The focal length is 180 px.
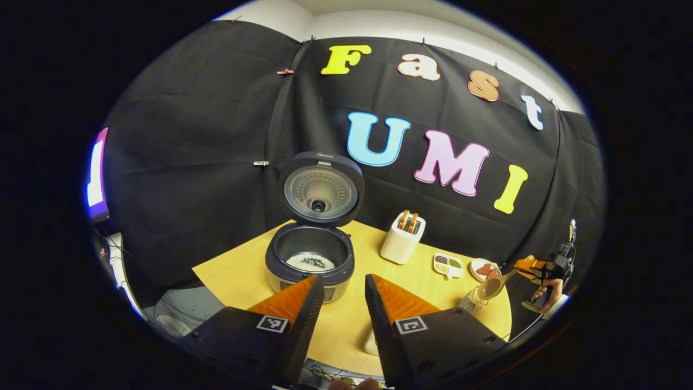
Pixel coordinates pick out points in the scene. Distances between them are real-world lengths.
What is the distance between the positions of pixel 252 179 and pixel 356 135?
0.674m

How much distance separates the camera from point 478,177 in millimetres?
710

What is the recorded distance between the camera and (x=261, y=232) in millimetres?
1089

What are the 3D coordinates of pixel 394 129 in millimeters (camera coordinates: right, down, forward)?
(217, -393, 799)

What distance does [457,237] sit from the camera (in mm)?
828

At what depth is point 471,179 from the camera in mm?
726

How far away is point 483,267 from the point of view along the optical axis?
1.915ft

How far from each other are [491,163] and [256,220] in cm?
144.8

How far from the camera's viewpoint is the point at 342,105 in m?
0.845

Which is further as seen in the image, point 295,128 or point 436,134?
point 295,128

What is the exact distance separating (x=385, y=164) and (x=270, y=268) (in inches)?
29.27

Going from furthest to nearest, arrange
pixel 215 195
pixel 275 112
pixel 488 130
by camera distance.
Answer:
pixel 275 112 > pixel 215 195 > pixel 488 130

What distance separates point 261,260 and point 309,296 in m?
0.497

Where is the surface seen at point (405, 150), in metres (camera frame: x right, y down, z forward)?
(0.269, -0.270, 0.814)

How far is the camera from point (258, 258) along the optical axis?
49.9 cm

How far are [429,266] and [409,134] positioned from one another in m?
0.706

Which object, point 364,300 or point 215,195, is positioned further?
point 215,195

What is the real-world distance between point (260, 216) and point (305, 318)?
1.142 meters

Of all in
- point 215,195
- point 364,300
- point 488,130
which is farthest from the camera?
point 215,195

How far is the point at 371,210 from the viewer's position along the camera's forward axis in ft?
3.159

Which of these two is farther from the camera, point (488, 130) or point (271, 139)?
point (271, 139)

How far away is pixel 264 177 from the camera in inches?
40.15

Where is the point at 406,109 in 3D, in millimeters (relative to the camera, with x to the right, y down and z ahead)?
(281, -509, 745)
